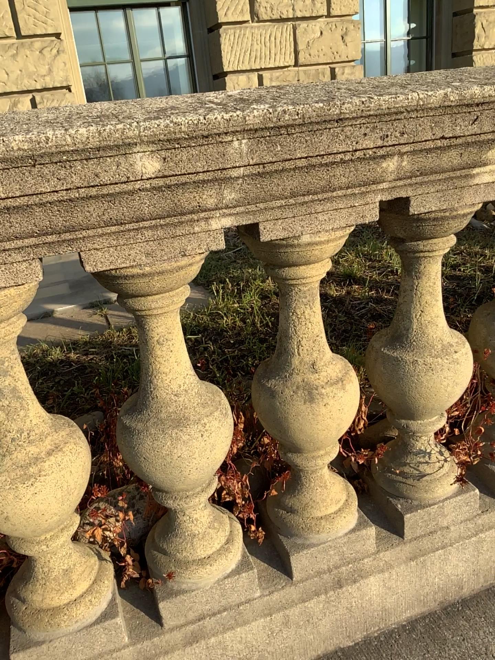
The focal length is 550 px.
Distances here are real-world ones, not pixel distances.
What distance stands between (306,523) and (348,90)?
0.79m

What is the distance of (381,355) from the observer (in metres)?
1.07

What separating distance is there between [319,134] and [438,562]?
932 mm

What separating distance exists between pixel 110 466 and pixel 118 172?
27.5 inches

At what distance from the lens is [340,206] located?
83cm

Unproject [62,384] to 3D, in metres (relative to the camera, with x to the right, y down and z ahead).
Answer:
(-0.57, 0.19, 1.69)

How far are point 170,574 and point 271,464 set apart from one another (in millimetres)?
327

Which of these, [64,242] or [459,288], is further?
[459,288]

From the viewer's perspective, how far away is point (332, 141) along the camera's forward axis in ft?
2.33

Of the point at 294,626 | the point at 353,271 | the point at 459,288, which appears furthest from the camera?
the point at 353,271

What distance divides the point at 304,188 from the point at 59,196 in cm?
33

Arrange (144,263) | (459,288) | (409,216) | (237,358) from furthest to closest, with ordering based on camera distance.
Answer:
1. (459,288)
2. (237,358)
3. (409,216)
4. (144,263)

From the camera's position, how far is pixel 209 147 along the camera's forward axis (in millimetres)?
662

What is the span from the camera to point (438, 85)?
757 millimetres

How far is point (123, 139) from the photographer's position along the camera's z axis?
629 millimetres

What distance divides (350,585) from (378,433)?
0.33 m

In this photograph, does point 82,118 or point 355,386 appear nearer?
point 82,118

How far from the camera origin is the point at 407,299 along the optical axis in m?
1.04

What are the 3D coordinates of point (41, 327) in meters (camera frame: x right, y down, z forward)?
(-0.82, 0.02, 2.19)

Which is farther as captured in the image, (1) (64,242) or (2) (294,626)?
(2) (294,626)

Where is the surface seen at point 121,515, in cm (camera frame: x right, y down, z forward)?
(-25, 39, 110)

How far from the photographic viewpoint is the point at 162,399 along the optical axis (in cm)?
89

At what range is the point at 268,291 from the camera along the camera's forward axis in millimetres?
2162
